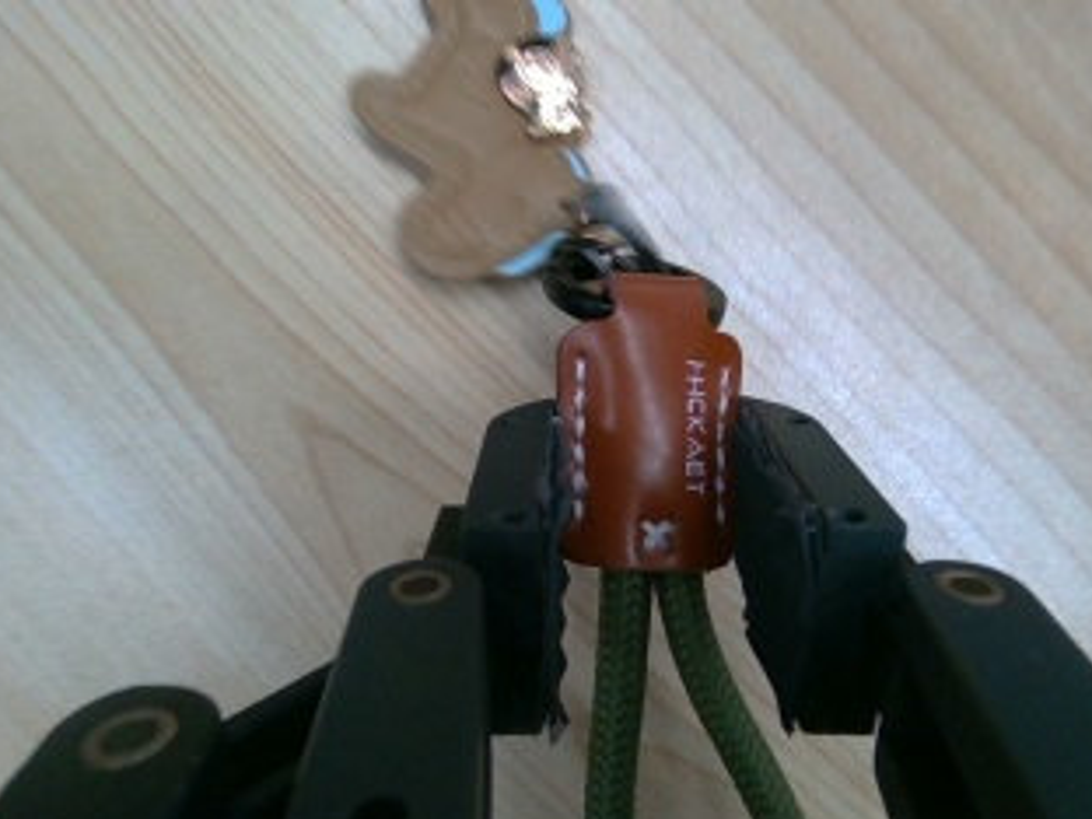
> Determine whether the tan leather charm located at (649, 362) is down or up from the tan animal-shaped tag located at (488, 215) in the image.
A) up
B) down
B
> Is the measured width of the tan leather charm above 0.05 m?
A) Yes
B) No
B
